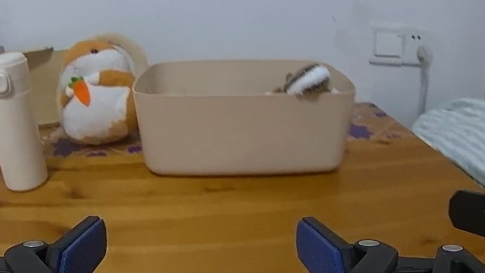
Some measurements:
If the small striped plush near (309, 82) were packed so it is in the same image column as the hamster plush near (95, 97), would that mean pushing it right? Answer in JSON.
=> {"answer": "no"}
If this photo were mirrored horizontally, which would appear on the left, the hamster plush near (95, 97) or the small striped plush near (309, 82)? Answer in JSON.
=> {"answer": "the small striped plush"}
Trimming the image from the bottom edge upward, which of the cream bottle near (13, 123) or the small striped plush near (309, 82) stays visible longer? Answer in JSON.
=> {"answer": "the small striped plush"}
